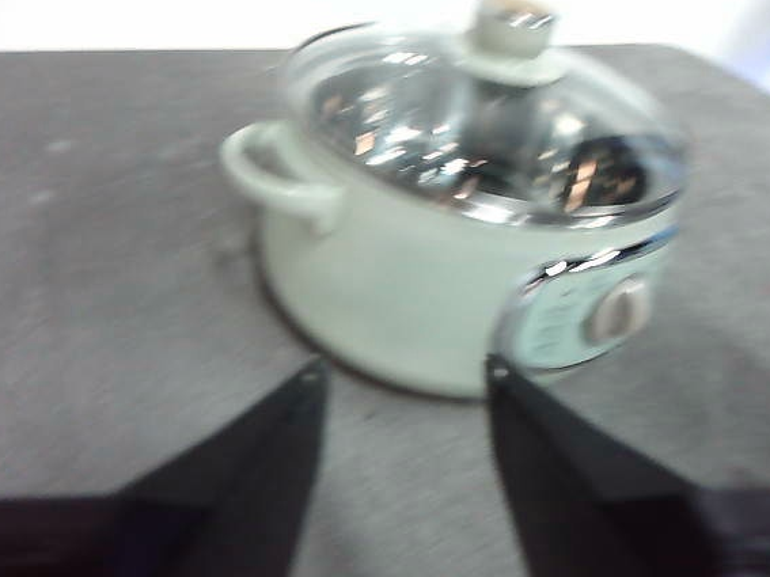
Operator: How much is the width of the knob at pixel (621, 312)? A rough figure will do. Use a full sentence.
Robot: Edge to edge, the knob at pixel (621, 312) spans 4 cm.
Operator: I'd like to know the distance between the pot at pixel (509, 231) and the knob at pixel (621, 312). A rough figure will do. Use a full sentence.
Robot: The knob at pixel (621, 312) lies at a distance from the pot at pixel (509, 231) of about 8 cm.
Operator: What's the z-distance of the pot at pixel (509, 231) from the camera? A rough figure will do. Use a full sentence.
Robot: The pot at pixel (509, 231) has a depth from the camera of 27 cm.
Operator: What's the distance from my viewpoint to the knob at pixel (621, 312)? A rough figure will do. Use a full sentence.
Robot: The knob at pixel (621, 312) appears at a camera distance of 31 cm.
